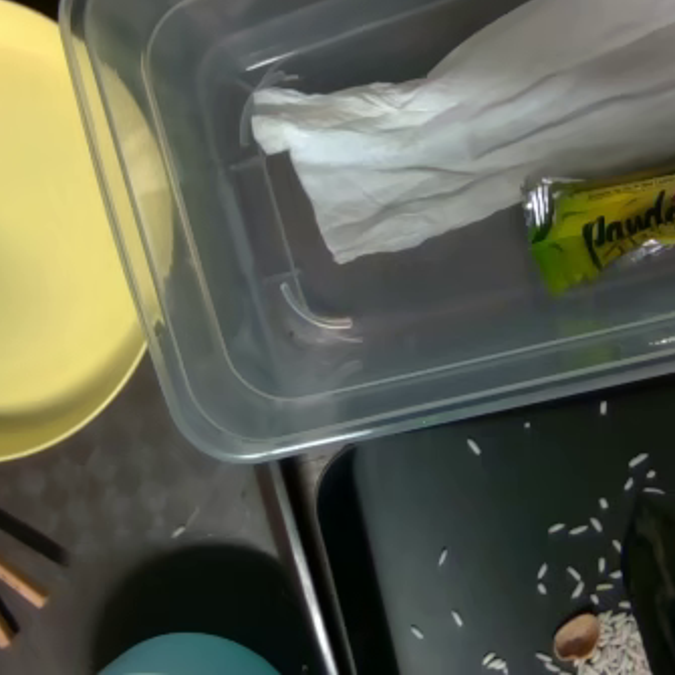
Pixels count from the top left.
To aim at the napkin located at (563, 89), where should the TCP go, across and up or down? Reply in plain English.
Answer: 0.089 m right and 0.048 m up should do it.
Could you estimate how far the tub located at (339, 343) is from the fingertips of the gripper? Reply in plain English.
Answer: The gap is 0.161 m.
Tell me the along-axis distance from the gripper's tips to the napkin. Reply in plain English.
Answer: 0.157 m.
